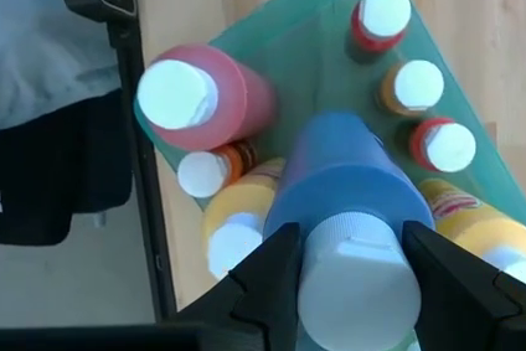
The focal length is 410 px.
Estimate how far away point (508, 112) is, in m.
0.32
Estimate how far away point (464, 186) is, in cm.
28.2
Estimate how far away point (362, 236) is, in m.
0.09
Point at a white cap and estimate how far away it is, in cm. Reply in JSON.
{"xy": [357, 282], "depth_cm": 8.8}
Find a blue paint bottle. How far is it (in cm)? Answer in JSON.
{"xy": [350, 196], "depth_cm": 10.9}
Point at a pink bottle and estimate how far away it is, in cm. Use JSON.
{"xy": [206, 98], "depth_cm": 16.3}
